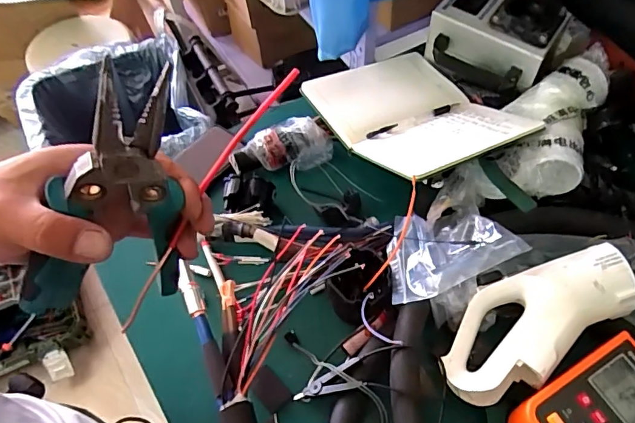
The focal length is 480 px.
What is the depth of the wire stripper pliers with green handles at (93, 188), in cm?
27.8
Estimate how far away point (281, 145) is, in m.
0.654
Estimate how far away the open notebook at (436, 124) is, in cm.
66.0
